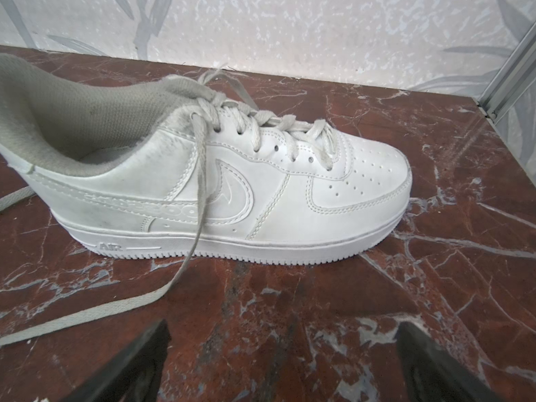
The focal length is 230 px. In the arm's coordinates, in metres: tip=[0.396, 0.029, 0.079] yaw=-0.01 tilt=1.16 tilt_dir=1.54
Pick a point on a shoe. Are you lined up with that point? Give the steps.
Shoe: at (152, 165)
Spot straight below the gripper: (271, 359)
Gap right in the image ≈ -0.067 m
Gap up in the image ≈ 0.070 m
Image right, in the arm's axes = (cos(yaw), sin(yaw)) = (cos(-0.01), sin(-0.01)) = (1.000, -0.010)
Image up, in the arm's axes = (-sin(yaw), cos(yaw)) = (0.010, 1.000)
Move = gap right · image right + gap up · image up = -0.067 · (1.000, -0.010) + 0.070 · (0.010, 1.000) = (-0.066, 0.071) m
New position = tip + move = (0.396, 0.029) + (-0.066, 0.071) = (0.330, 0.100) m
Length of the move = √((-0.066)² + 0.071²) = 0.097 m
Lined up (within 0.02 m)? 0.097 ≥ 0.02, so no
